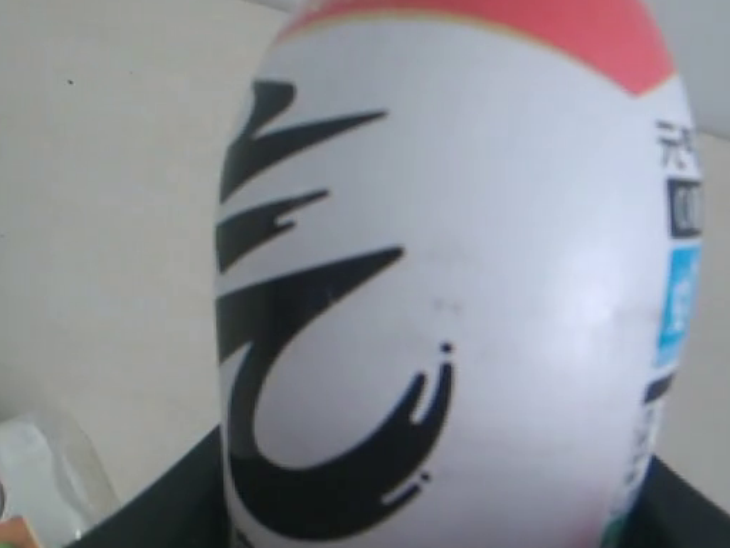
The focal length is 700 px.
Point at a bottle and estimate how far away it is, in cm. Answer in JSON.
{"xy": [460, 217], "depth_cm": 6.3}
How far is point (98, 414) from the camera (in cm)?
30.3
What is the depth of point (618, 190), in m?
0.07
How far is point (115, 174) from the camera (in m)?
0.32
